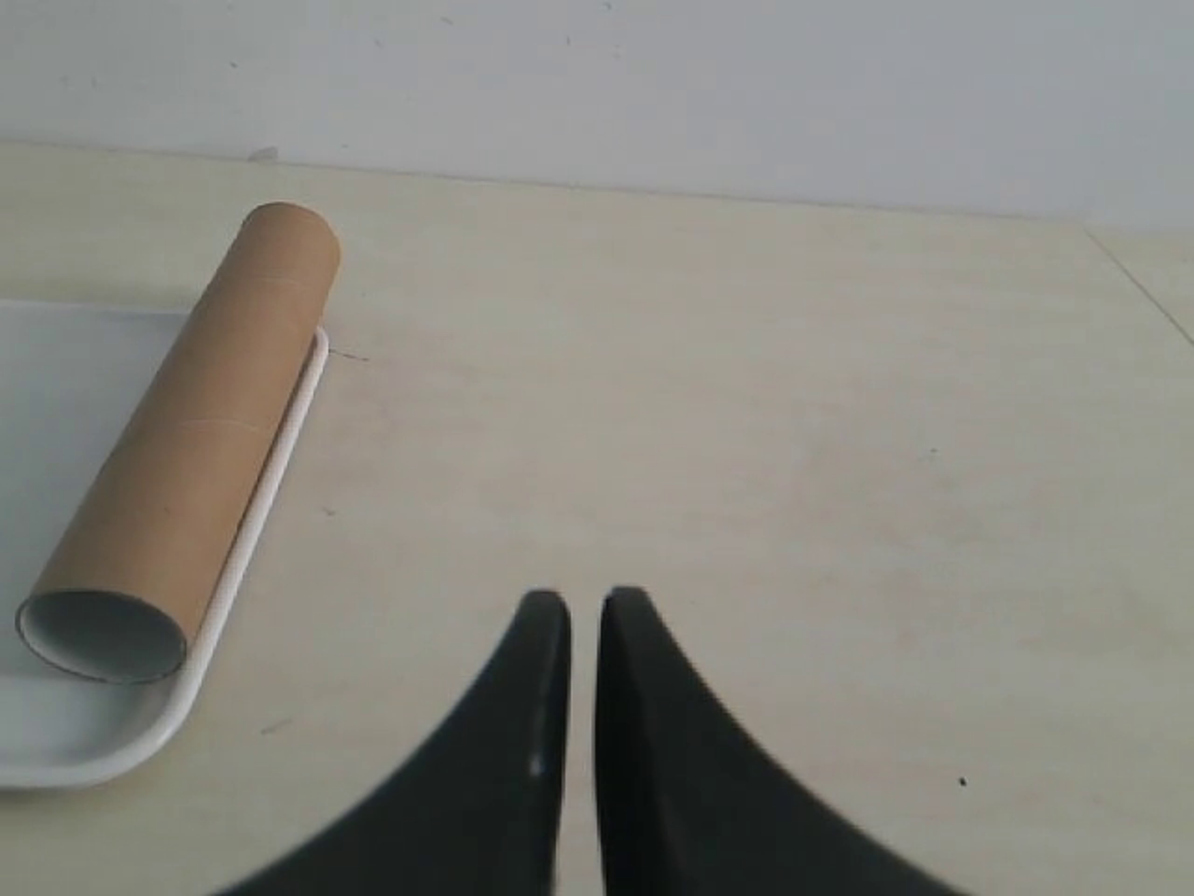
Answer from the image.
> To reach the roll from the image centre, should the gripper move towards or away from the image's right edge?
Away from.
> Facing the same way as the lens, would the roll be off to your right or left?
Left.
